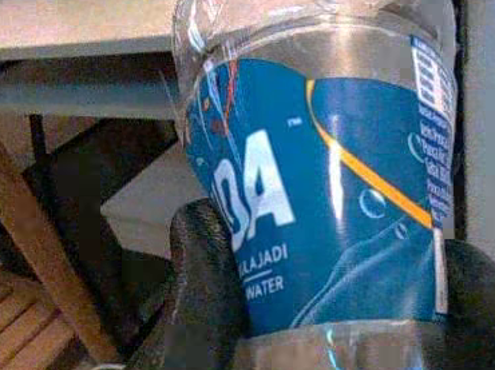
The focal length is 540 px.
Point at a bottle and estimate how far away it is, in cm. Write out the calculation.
Location: (315, 30)
Endpoints: (225, 219), (450, 215)
Size in the image = sqrt((450 - 225)^2 + (219 - 215)^2) = 225 px
Actual size ≈ 3.5 cm
Distance from the camera = focal length * actual size / size in the image = 540 * 3.5 / 225 = 8.4 cm
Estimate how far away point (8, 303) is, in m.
1.133
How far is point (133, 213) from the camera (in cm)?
89.3
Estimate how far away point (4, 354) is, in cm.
101.4
